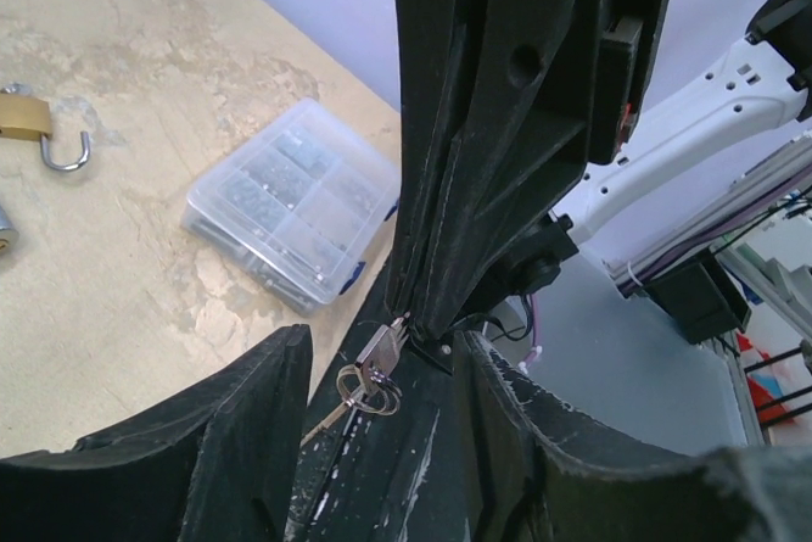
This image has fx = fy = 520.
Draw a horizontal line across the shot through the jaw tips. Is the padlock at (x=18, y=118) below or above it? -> Above
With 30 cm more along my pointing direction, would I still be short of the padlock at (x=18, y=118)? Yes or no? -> No
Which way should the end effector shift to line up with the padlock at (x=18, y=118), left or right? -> left
